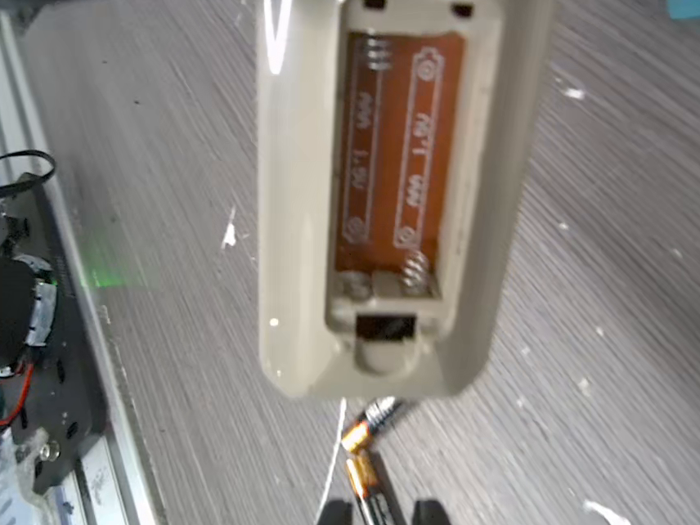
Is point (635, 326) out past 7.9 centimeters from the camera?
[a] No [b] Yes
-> b
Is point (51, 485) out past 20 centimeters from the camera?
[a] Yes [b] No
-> a
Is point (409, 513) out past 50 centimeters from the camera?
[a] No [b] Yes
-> a
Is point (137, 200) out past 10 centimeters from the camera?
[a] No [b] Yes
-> b
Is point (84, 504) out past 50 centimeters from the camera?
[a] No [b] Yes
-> a
